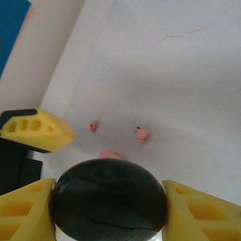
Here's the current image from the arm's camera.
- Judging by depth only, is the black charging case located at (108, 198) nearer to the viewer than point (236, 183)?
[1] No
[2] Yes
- [2] Yes
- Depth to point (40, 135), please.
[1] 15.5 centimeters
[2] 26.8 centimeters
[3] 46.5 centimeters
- [1] 15.5 centimeters
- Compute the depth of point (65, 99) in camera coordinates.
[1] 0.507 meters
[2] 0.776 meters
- [1] 0.507 meters
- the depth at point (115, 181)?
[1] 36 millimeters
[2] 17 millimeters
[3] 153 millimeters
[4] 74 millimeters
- [4] 74 millimeters
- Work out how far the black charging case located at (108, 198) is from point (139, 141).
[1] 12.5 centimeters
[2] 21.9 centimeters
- [2] 21.9 centimeters
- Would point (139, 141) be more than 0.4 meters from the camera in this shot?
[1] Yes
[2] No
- [2] No
